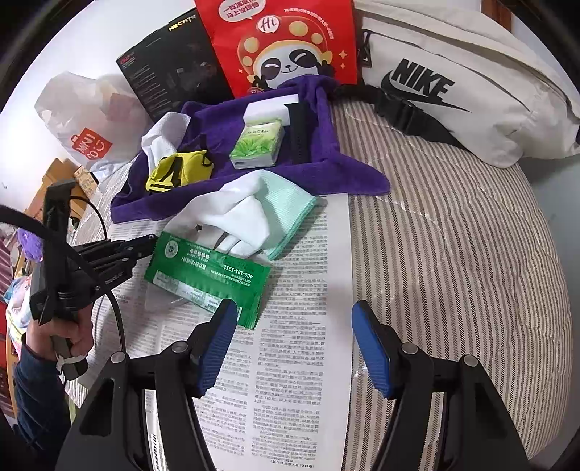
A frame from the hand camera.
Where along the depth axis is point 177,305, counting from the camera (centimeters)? Around 19.6 centimeters
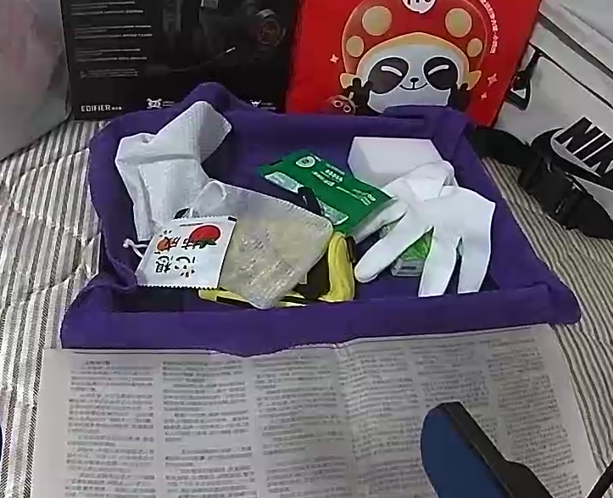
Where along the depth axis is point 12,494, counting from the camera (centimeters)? Around 24.1 centimeters
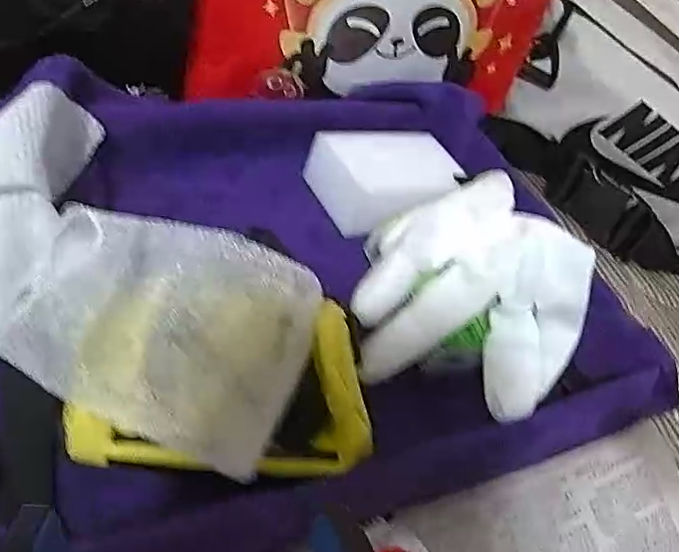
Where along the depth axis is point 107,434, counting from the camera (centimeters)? Around 17.5 centimeters
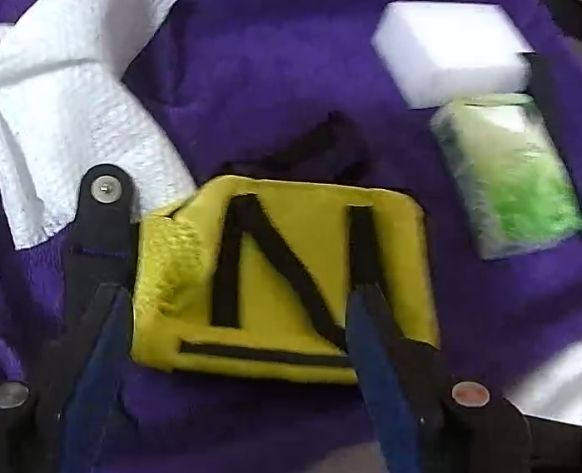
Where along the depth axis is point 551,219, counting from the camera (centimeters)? Around 20.9 centimeters
